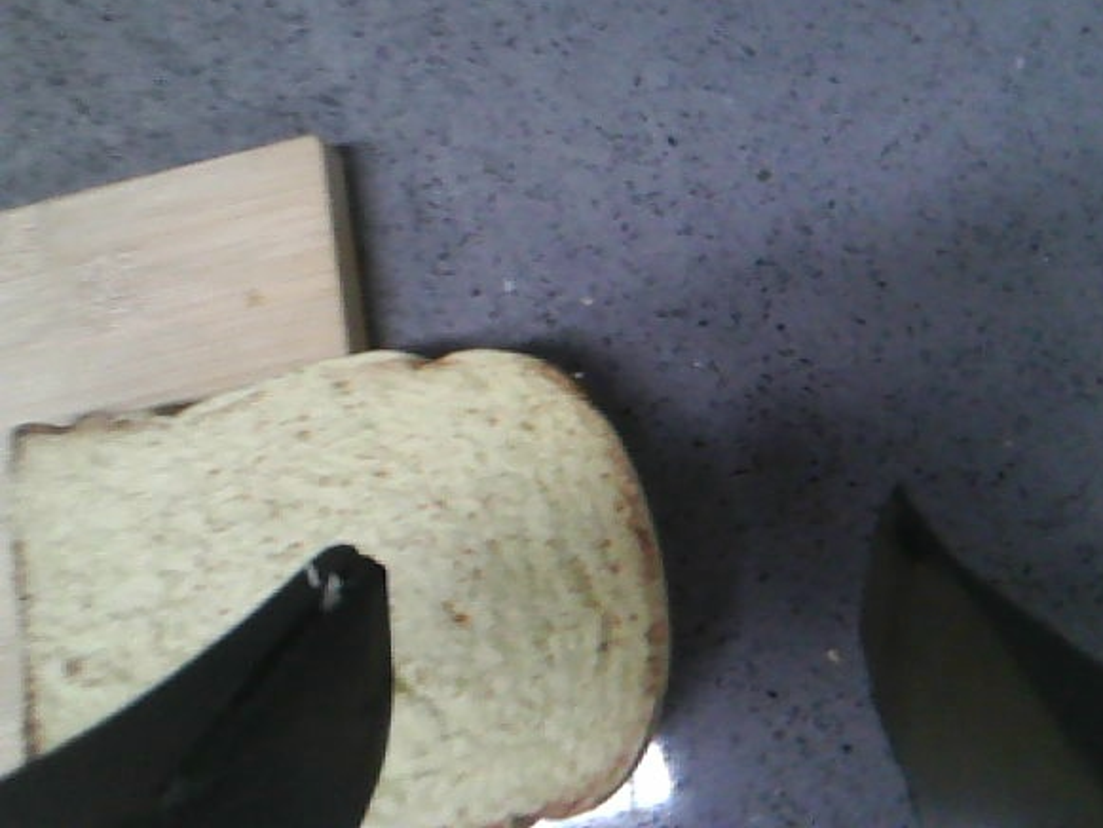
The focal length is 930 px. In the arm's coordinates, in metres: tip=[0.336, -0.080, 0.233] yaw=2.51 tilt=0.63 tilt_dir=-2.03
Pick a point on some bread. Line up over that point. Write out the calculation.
Bread: at (475, 525)
Where the gripper would land: (686, 604)
Error right in the image ~ -0.046 m
Error up in the image ~ 0.019 m
Image right, in the arm's axes = (cos(yaw), sin(yaw)) = (cos(2.51), sin(2.51)) = (-0.807, 0.590)
Image up, in the arm's axes = (-sin(yaw), cos(yaw)) = (-0.590, -0.807)
Move = error right * image right + error up * image up = -0.046 * (-0.807, 0.590) + 0.019 * (-0.590, -0.807) = (0.026, -0.042) m
Target = tip + move = (0.336, -0.080) + (0.026, -0.042) = (0.362, -0.122) m
Distance to move = sqrt(0.026**2 + (-0.042)**2) = 0.049 m
Lined up to begin with (within 0.02 m)? 0.049 >= 0.02, so no
